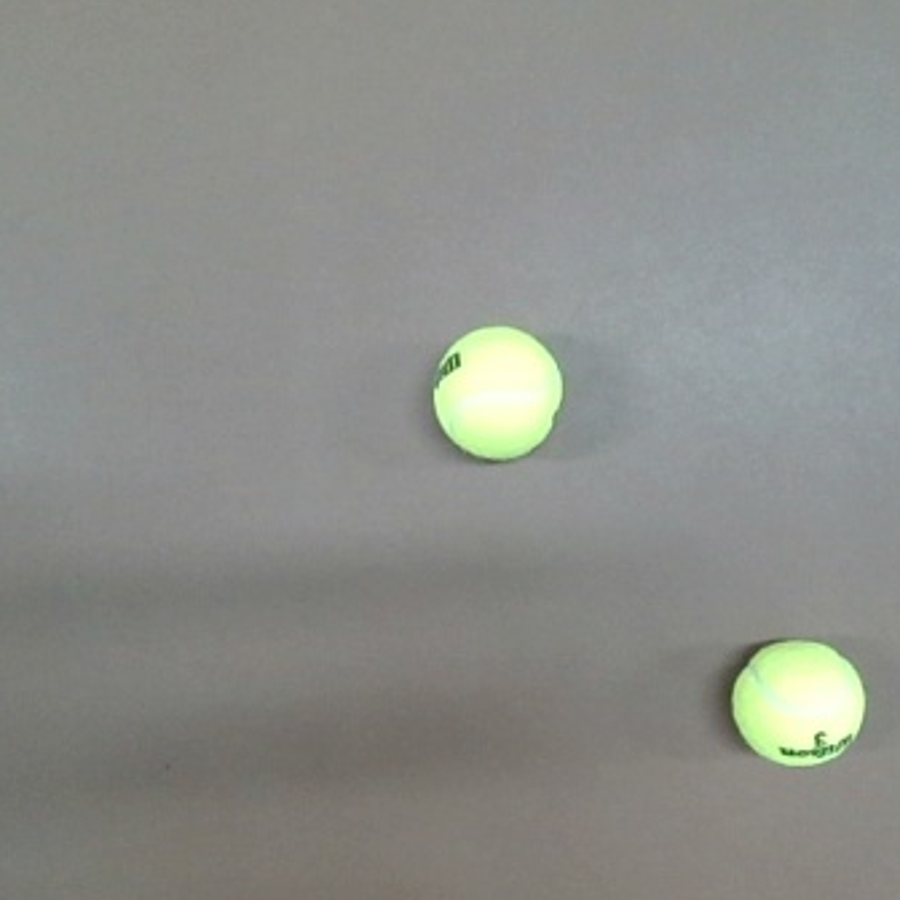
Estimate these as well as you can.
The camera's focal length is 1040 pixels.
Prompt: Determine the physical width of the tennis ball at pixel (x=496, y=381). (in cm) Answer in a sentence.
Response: The width of the tennis ball at pixel (x=496, y=381) is 6.4 centimetres.

